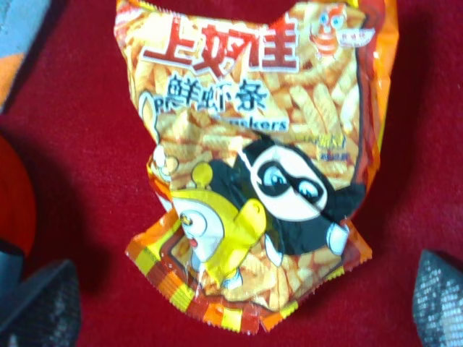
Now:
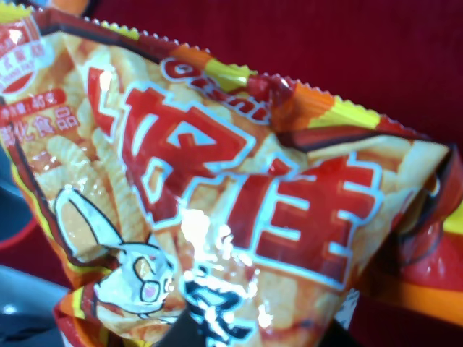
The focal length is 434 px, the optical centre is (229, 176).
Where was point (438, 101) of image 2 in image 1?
hidden
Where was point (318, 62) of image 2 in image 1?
hidden
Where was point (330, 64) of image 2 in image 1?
hidden
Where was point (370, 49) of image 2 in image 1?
hidden
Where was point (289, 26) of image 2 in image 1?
hidden
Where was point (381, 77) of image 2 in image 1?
hidden
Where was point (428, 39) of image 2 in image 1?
hidden
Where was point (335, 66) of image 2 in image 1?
hidden
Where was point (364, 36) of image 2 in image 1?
hidden
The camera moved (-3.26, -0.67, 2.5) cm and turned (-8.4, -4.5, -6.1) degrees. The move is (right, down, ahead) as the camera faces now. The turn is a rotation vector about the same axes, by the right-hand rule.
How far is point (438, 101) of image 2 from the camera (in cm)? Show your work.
Same point in image 1: hidden, so can't triangulate
Estimated depth ≈ 23.6 cm
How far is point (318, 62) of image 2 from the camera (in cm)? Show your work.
Same point in image 1: hidden, so can't triangulate
Estimated depth ≈ 24.8 cm
